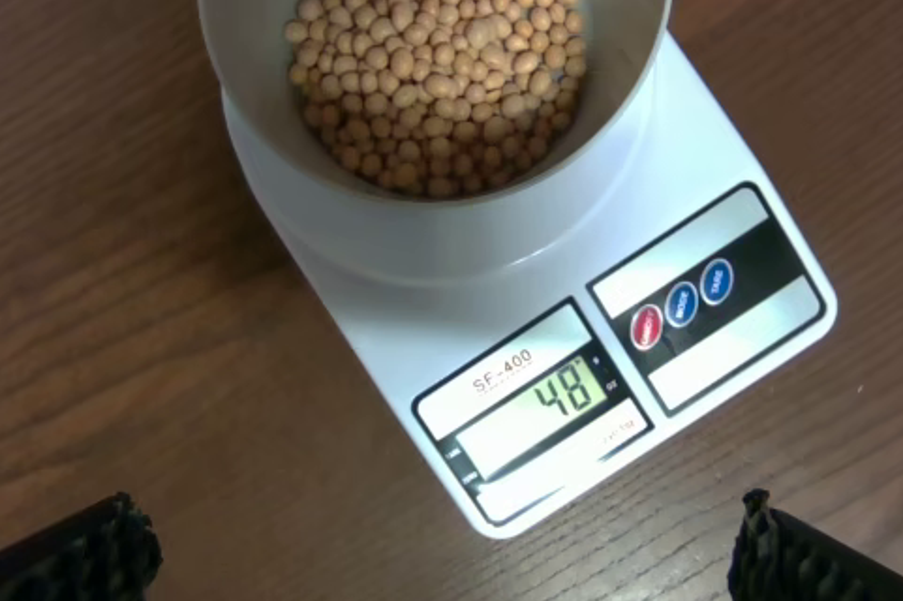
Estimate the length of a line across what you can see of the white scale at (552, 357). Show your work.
Physical size ≈ 14.9 cm
Opposite edges: (346, 335), (713, 100)
Size in the image = √((713 - 346)² + (335 - 100)²) = 436 px
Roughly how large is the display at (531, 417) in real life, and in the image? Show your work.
Physical size ≈ 5.1 cm
Opposite edges: (469, 458), (593, 377)
Size in the image = √((593 - 469)² + (458 - 377)²) = 148 px
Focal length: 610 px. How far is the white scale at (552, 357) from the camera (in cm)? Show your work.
Depth = focal length · physical size / size in the image = 610 · 14.9 / 436 = 20.8 cm
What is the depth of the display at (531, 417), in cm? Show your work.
Depth = focal length · physical size / size in the image = 610 · 5.1 / 148 = 21.0 cm
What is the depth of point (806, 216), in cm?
22.7
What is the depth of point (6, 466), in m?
0.240
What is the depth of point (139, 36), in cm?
24.1
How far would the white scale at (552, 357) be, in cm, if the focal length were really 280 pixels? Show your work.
Depth = focal length · physical size / size in the image = 280 · 14.9 / 436 = 9.6 cm
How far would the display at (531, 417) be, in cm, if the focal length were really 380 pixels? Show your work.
Depth = focal length · physical size / size in the image = 380 · 5.1 / 148 = 13.1 cm
